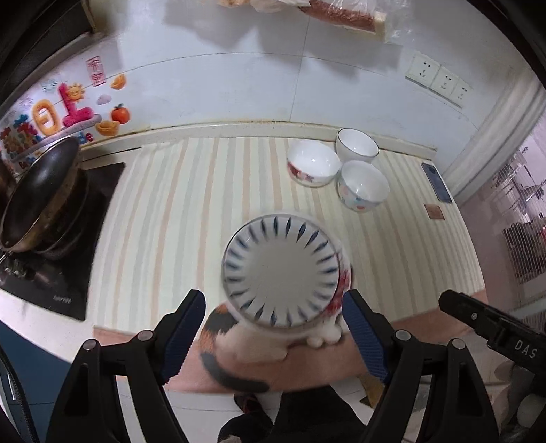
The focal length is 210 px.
**Question:** Estimate how far from the lens the point located at (344, 279) is.
**Answer:** Approximately 324 mm

**Question:** Figure out whether the striped table located at (187, 213) or the phone located at (436, 182) is nearer the camera.
**Answer:** The striped table

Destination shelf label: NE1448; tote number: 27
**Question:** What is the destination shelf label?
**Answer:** The destination shelf label is NE1448.

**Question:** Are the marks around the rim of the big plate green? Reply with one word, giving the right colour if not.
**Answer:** Blue

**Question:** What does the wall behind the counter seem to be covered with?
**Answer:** Glossy white tiles

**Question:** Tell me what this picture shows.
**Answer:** A black gripper reaches over a kitchen counter with a striped mat, where a large plate and three small white bowls sit near a tiled wall, with a dark pan on a stove to the left.

**Question:** Find out if the blue-striped plate located at (283, 272) is farther than 450 mm from the camera
**Answer:** No

